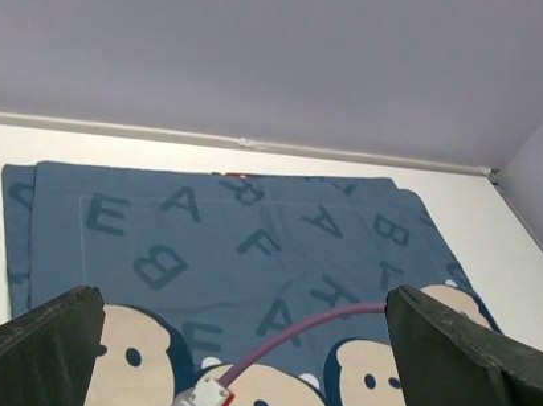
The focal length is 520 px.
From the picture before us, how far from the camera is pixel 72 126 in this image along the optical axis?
67.8 centimetres

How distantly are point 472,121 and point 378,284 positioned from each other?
41.4 centimetres

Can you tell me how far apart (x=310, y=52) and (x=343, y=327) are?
375mm

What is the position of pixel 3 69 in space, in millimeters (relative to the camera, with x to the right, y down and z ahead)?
(-320, -159, 620)

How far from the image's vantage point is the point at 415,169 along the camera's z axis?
923 millimetres

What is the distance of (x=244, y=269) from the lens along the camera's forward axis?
0.60 metres

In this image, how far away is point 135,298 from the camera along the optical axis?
0.52m

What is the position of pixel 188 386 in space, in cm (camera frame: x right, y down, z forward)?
(-7.7, 17.1, 47.0)

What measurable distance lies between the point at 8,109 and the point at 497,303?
2.333ft

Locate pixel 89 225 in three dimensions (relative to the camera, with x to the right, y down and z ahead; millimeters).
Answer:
(-199, 25, 561)

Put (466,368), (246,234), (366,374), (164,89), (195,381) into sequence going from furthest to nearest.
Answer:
(164,89) → (246,234) → (366,374) → (195,381) → (466,368)

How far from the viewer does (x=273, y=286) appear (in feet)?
1.95

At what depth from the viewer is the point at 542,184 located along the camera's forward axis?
96.3cm

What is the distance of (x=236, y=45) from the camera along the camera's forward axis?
2.242ft

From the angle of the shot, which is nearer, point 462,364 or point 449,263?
point 462,364

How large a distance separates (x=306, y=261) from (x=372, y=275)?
95 mm

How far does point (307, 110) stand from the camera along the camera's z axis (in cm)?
79.9

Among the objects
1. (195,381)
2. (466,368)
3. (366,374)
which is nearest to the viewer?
(466,368)

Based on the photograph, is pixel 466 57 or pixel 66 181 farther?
pixel 466 57

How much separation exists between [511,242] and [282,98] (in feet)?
1.49

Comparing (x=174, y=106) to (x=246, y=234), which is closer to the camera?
(x=246, y=234)

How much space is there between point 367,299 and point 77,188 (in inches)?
14.59

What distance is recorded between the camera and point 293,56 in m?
0.72
